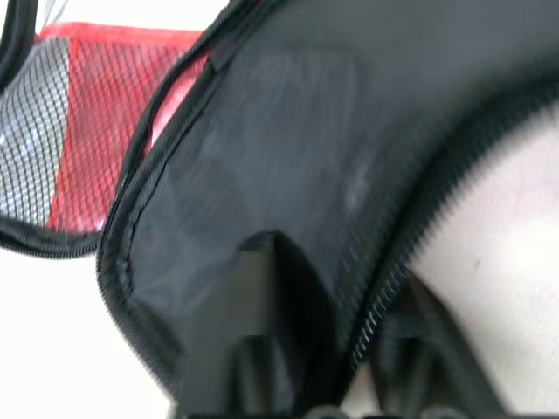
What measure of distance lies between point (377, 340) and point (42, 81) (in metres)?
0.181

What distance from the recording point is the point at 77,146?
0.151m

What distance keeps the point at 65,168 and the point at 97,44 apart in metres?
0.060

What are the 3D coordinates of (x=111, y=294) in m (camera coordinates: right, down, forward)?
(-0.059, 0.031, 0.123)

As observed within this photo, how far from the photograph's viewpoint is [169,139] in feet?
0.433

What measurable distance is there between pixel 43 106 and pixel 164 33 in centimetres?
6.6

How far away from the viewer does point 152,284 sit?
119 millimetres

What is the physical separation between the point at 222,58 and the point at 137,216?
0.227 feet

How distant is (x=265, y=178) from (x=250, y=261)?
0.044 metres

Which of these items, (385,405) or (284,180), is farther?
(284,180)

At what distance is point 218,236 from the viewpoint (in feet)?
0.369

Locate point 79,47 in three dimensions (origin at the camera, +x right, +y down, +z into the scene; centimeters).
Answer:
(-9.1, -7.6, 15.9)

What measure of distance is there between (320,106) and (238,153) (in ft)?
0.104

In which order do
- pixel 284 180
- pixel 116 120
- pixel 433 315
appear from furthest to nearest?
pixel 116 120, pixel 284 180, pixel 433 315

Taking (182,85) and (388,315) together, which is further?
(182,85)

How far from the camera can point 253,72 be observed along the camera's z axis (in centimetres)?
12.8

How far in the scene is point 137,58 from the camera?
0.153 metres

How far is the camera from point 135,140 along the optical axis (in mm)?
139

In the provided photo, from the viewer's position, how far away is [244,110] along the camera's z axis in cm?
12.4

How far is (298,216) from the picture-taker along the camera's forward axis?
0.337 ft

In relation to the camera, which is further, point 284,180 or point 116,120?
point 116,120

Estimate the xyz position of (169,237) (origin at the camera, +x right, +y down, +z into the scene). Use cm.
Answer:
(-3.7, 1.0, 12.2)

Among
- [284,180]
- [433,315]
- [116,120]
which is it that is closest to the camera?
[433,315]
